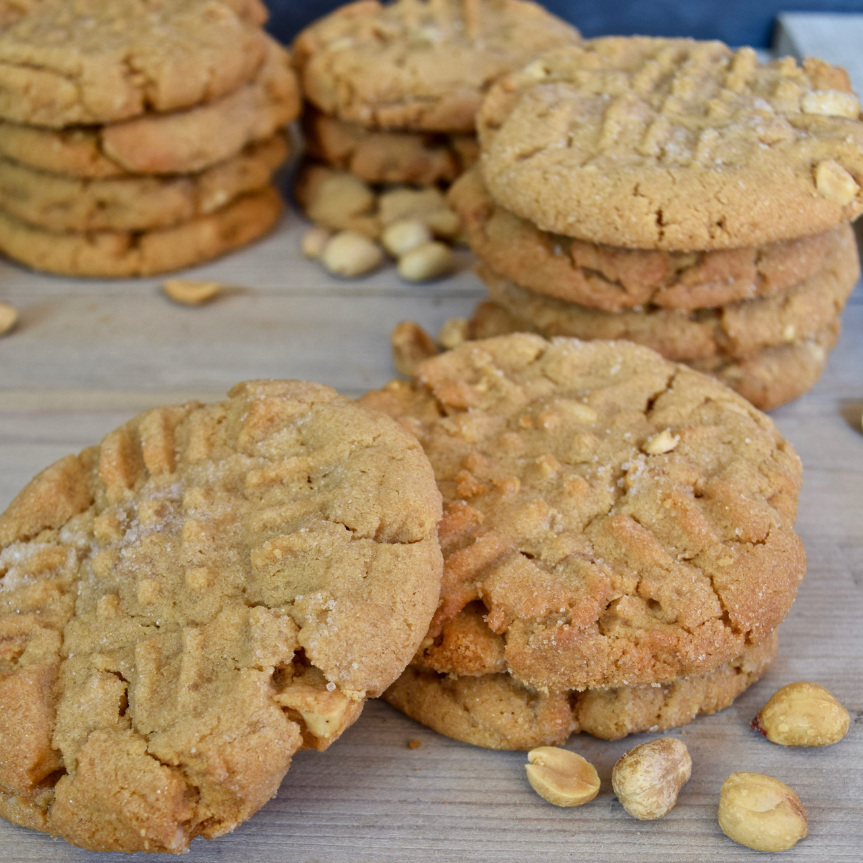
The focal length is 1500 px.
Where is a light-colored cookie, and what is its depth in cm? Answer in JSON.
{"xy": [601, 510], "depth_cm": 24.6}
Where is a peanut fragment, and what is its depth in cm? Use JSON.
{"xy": [803, 717], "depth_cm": 24.2}
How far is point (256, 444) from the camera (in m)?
0.248
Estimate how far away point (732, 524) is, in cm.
24.3
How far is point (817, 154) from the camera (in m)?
0.279
